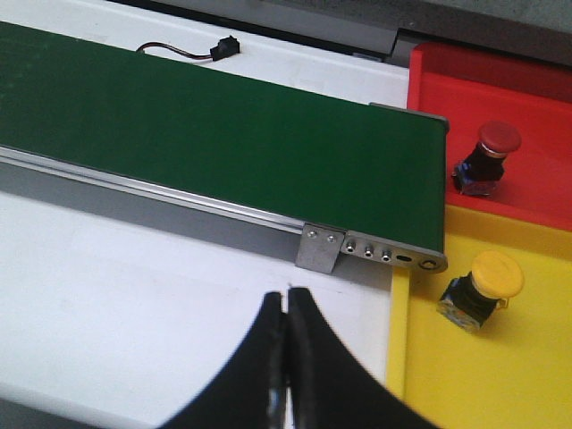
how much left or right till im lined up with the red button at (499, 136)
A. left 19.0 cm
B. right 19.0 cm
B. right 19.0 cm
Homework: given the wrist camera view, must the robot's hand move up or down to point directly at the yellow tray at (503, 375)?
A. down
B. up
A. down
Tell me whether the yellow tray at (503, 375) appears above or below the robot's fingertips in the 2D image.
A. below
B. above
A. below
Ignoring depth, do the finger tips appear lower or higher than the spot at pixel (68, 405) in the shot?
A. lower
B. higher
B. higher
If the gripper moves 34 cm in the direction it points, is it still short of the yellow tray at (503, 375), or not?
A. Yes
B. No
B. No
